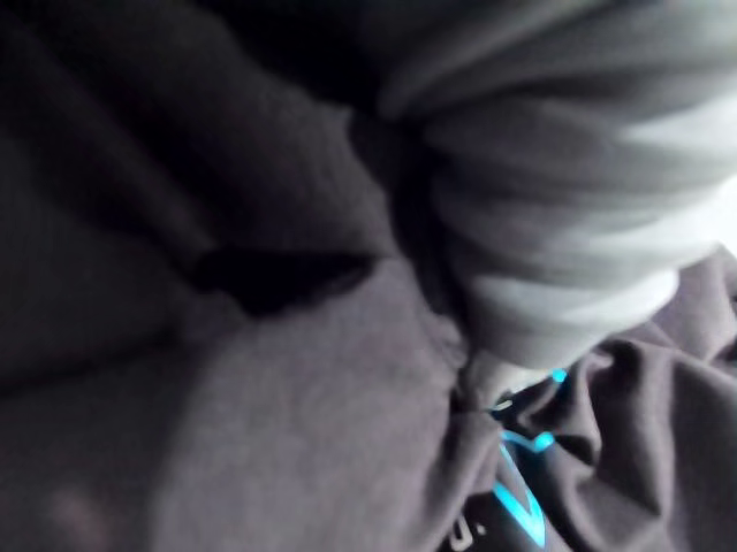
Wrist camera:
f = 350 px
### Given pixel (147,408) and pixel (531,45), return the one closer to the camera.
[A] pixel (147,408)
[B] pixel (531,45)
[B] pixel (531,45)

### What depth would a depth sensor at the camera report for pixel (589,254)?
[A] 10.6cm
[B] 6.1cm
[B] 6.1cm

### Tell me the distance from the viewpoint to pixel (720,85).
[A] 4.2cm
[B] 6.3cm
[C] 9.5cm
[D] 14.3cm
[A] 4.2cm

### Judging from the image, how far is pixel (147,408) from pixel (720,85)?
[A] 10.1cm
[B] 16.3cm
[A] 10.1cm

